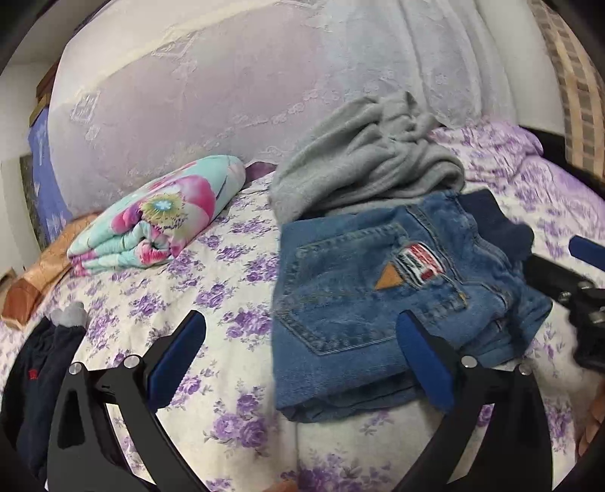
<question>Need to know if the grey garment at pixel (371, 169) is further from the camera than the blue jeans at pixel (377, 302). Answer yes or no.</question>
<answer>yes</answer>
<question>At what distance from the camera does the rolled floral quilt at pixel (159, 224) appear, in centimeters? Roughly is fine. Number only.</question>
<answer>32</answer>
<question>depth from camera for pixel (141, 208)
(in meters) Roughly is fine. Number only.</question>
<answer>0.32</answer>
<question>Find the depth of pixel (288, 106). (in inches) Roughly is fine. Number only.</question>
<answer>23</answer>
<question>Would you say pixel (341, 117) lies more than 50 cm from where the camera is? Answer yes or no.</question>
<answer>no</answer>
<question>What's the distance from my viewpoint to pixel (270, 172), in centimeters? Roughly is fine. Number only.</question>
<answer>68</answer>
